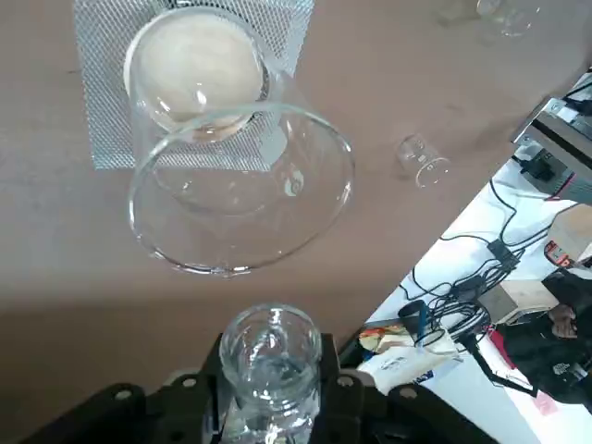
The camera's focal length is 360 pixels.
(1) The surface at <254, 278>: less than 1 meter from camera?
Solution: yes
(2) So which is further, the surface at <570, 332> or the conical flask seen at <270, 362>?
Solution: surface at <570, 332>
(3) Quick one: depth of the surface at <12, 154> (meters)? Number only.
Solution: 0.34
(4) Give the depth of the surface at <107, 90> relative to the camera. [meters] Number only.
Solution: 0.21
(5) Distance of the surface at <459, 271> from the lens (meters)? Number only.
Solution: 0.91
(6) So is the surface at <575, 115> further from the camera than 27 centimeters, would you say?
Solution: yes
